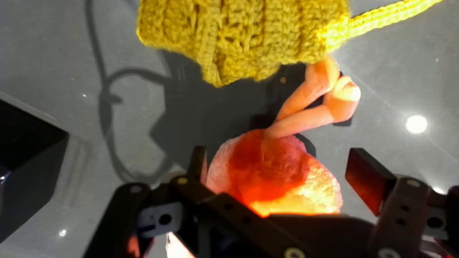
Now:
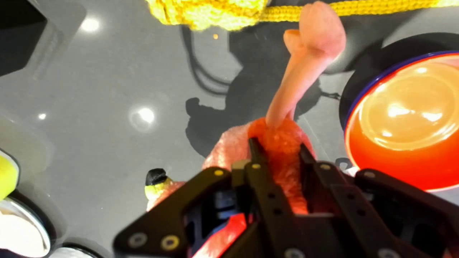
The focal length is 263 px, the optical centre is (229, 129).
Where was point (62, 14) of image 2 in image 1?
[86, 120]
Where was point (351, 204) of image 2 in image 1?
on the gripper
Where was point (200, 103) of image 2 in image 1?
hidden
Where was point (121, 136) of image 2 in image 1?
hidden
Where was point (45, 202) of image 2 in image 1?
out of view
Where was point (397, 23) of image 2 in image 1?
out of view
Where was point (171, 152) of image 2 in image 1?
hidden
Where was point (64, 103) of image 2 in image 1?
hidden
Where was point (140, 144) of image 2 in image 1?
hidden
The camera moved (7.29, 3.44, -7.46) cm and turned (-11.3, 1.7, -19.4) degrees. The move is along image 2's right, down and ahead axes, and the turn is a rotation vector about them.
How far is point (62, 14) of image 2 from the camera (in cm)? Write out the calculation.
Match in image 1: (86, 120)
Lens distortion: small
With the camera's turn undone = (86, 120) rotated by (11.3, -1.7, 19.4) degrees = (90, 15)
Disparity in x = 90 - 62 = 28 px
Pixels from centre = 90 - 229 = -139 px
Depth = (focal length * move right - pixels from centre * move ahead) / disparity = (263 * 7.29 - (-139) * (-7.46)) / 28 = (1917.27 - 1036.94) / 28 = 880.33 / 28 = 31.4 cm
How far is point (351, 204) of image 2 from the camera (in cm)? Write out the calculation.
Match in image 1: it moves with the camera, so can't triangulate
Depth by eye ≈ 9.4 cm
